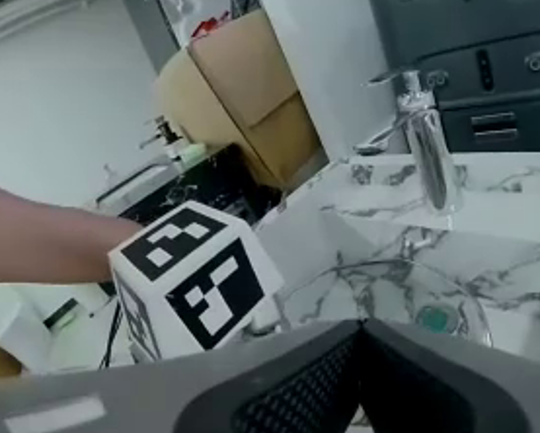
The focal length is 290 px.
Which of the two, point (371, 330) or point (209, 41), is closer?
point (371, 330)

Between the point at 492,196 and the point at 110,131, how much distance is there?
2.854m

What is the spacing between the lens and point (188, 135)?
112.6 cm

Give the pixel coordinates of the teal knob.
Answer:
(429,322)

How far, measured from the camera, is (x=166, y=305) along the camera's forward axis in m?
0.150

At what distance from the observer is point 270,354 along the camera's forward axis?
0.089m

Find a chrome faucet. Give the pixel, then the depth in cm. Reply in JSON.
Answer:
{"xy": [425, 137], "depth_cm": 26.9}

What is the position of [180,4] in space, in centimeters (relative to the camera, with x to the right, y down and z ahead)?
(-51.9, -103.4, 132.3)

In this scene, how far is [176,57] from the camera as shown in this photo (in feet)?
2.459

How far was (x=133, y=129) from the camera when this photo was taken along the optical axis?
259.7 cm

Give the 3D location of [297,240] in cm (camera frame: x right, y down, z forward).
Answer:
(4.1, 3.8, 46.3)

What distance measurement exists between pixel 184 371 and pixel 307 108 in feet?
2.830

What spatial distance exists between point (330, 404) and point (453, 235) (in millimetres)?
269

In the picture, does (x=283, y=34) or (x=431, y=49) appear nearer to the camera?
(x=431, y=49)

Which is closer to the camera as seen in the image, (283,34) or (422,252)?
(422,252)

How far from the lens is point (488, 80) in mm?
452

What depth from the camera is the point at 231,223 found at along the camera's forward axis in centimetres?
17.7

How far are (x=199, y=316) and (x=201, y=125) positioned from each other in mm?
879

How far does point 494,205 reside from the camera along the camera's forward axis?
0.890ft
